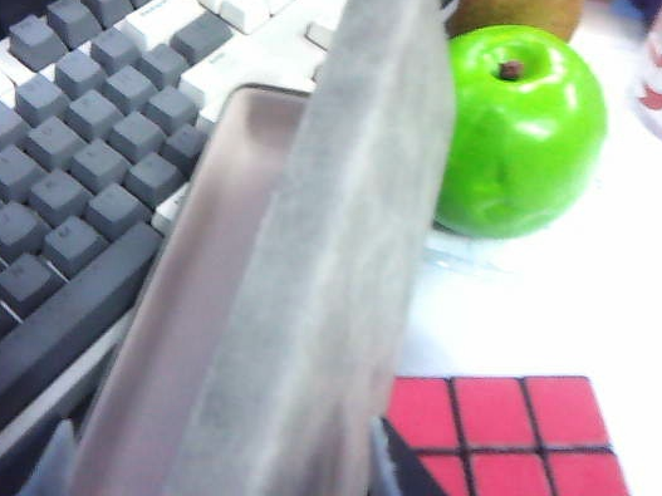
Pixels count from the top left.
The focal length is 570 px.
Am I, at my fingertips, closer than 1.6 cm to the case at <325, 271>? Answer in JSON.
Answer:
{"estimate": false}
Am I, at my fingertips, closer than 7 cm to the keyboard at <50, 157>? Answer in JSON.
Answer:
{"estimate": false}
